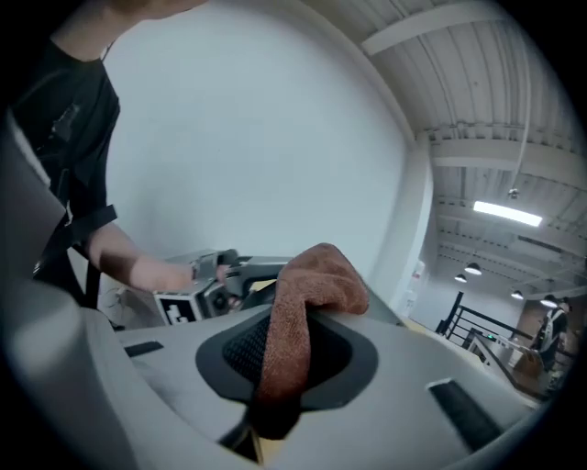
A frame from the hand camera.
Camera distance of the point at (399,201) in mm? -> Close to 1322 millimetres.
Need depth of the point at (259,218) from the camera. (Unit: mm) -> That's 624 millimetres.
Depth to the point at (293,217), please. (Unit: mm) -> Estimated at 708 millimetres.
